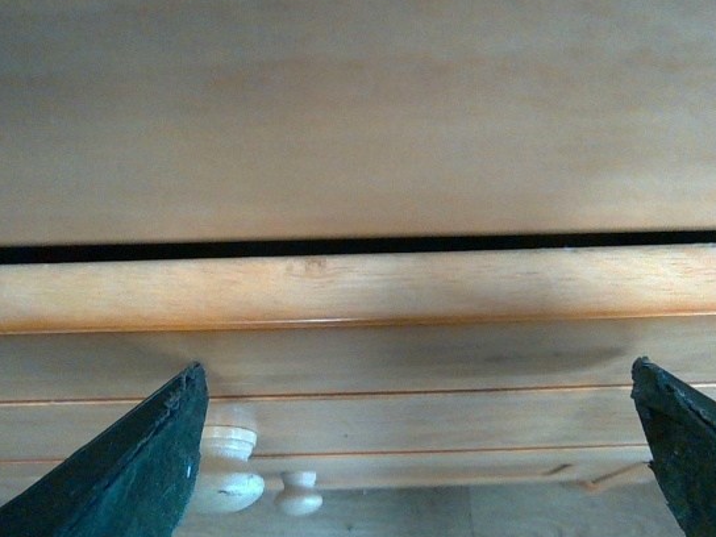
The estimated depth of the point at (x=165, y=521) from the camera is 86 millimeters.
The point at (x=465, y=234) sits 75 millimeters from the camera.
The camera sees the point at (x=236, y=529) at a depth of 440 millimeters.
